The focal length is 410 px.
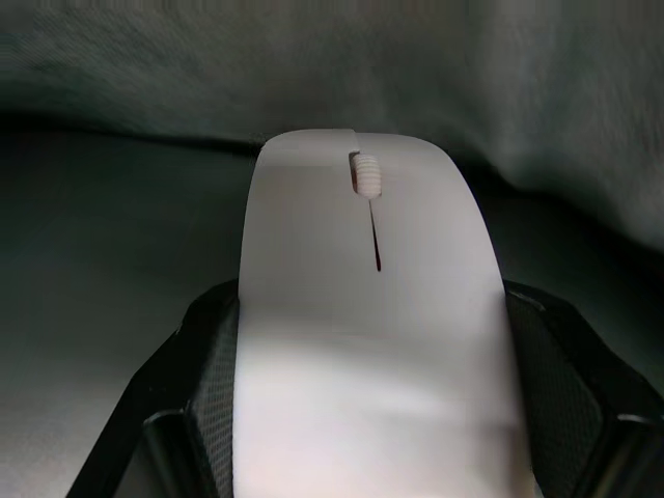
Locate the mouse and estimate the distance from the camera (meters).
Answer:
(363,312), 0.080 meters

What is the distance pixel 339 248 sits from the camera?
88 millimetres

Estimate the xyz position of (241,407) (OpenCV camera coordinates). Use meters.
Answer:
(-0.016, 0.029, 0.073)

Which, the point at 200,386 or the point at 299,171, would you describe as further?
the point at 299,171

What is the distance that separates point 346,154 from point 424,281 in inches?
1.67

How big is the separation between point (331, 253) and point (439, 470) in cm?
4.5

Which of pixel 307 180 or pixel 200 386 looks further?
pixel 307 180

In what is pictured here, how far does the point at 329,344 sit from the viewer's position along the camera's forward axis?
7.7 centimetres

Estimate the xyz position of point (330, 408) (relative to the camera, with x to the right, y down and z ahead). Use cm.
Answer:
(0.0, 2.9, 7.3)

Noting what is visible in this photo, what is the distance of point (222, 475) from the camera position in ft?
0.219

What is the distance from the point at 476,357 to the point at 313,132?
7.6cm

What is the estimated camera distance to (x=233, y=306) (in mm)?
80

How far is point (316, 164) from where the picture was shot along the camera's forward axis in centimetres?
10.5

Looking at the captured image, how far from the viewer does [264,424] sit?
0.072m

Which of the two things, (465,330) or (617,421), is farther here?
(465,330)

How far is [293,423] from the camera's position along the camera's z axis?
0.237 feet

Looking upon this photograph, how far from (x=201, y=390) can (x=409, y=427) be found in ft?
0.121

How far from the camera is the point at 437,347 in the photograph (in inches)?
3.07
